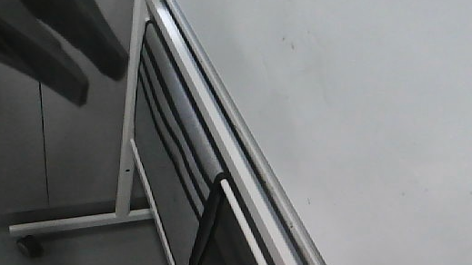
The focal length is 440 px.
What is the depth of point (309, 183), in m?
0.402
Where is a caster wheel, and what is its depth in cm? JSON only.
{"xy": [28, 245], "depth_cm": 120.8}
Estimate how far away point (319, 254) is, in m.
0.406
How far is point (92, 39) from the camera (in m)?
0.214
